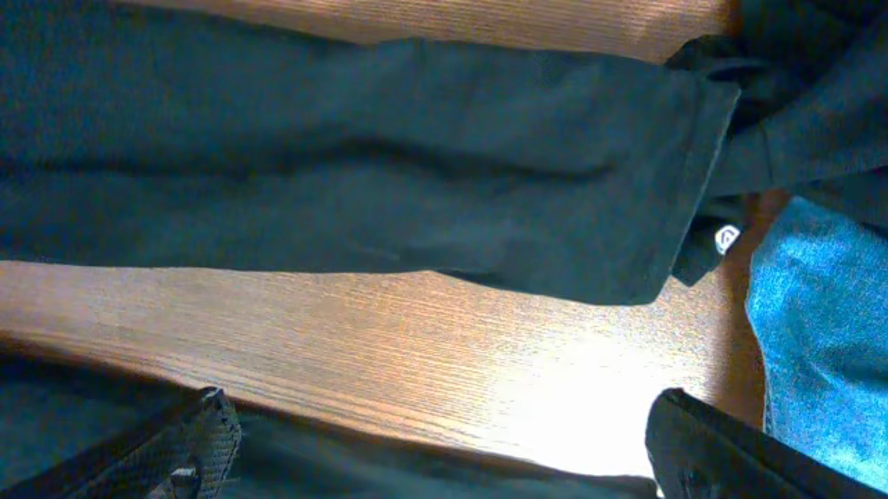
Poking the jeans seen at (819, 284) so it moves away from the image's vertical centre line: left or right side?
left

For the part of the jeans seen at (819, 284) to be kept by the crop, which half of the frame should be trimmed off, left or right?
left

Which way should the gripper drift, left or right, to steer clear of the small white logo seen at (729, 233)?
left

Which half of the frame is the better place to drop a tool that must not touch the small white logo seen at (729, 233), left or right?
left

